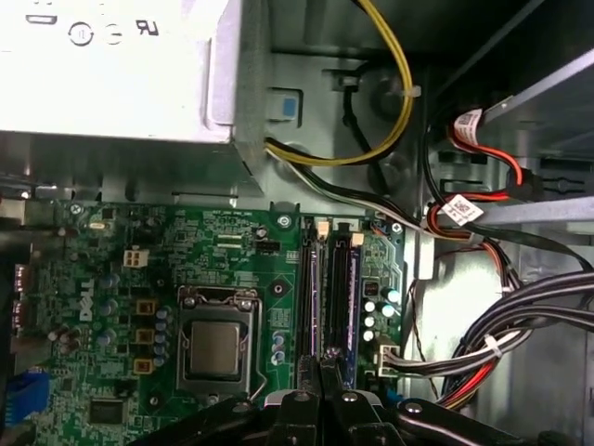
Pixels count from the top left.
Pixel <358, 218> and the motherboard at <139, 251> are 14 centimetres apart.
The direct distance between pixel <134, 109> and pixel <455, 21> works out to 18 centimetres.
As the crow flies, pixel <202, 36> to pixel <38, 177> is 16 centimetres.
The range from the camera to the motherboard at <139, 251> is 23 centimetres.
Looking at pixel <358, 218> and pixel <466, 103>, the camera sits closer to pixel <466, 103>.
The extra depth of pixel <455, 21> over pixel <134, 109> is 10 centimetres.
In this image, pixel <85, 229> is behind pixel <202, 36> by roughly 14 centimetres.
